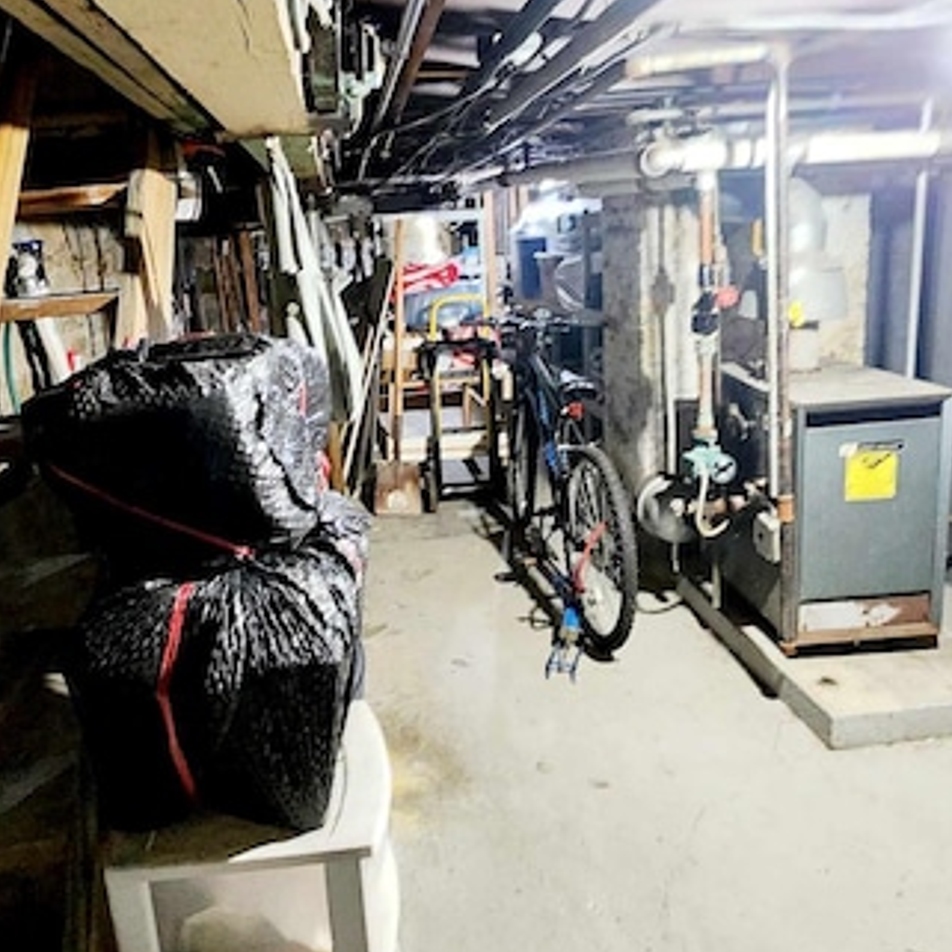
Q1. What's the range from the camera to the red string on bag near column 167, row 680 in cm?
A1. Roughly 98 centimeters.

Q2. How far away from the viewer does the black garbage bag near column 226, row 683 sit in cm?
A2. Roughly 98 centimeters.

Q3. Could you estimate how far the point at column 105, row 422 is from the camera in cm?
A3. Roughly 106 centimeters.

